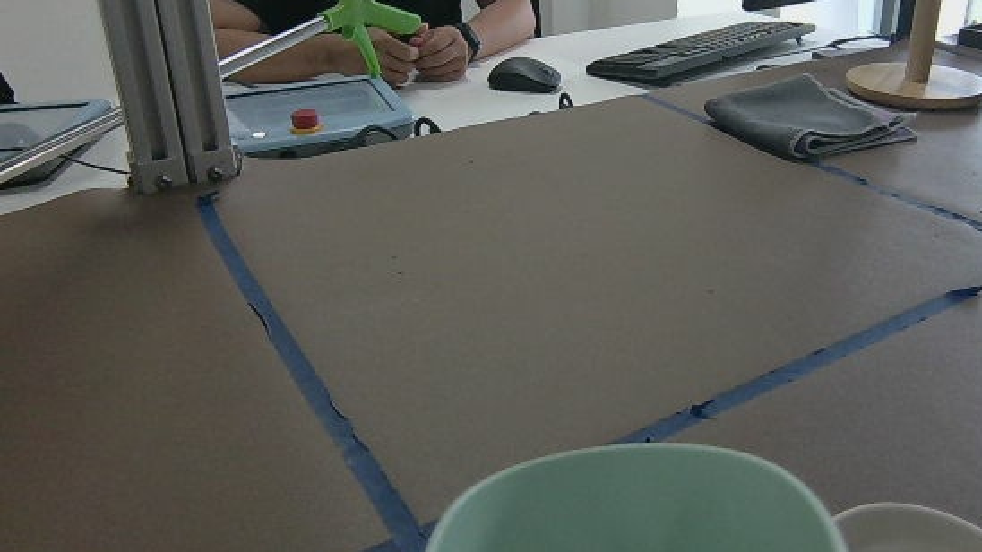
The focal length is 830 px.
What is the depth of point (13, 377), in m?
0.37
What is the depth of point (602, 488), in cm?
18.4
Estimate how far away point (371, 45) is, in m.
1.10
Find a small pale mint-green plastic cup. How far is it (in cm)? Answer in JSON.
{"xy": [631, 534], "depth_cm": 18.5}
